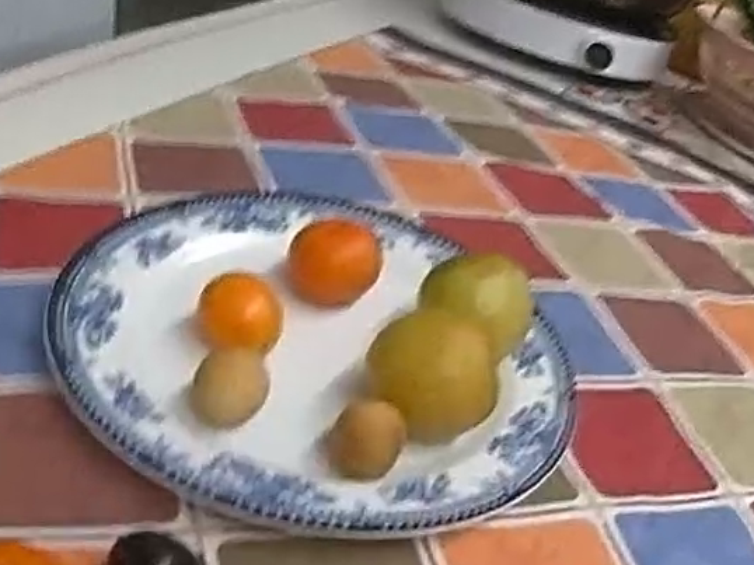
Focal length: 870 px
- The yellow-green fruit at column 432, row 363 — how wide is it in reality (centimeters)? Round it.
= 4
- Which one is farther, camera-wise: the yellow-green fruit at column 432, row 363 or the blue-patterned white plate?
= blue-patterned white plate
